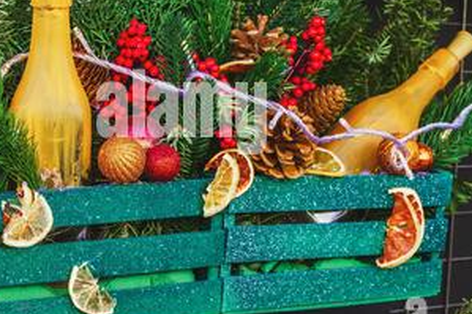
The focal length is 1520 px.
Out of the dried orange slice seen at (x=403, y=229) and point (x=460, y=286), which one is the farther away?
Answer: point (x=460, y=286)
Depth reading at the green wooden crate seen at (x=163, y=254)? Round it.
Answer: 5 ft
How far does the gold glitter bauble seen at (x=122, y=160) lie from the point of view of this shot? Round it.
Answer: 5 ft
dist the green wooden crate seen at (x=163, y=254) to the dried orange slice seen at (x=403, y=229)? Round it.
Answer: 1 ft
Less than 2.7 ft from the camera: is that where the pine cone seen at (x=286, y=149) is? Return a boolean.
Answer: false
camera to point (x=395, y=73) distance pls
Round it.
Answer: 6 ft
Find the distance between the yellow painted bottle seen at (x=56, y=71) and the camera. Round it.
Answer: 5 ft
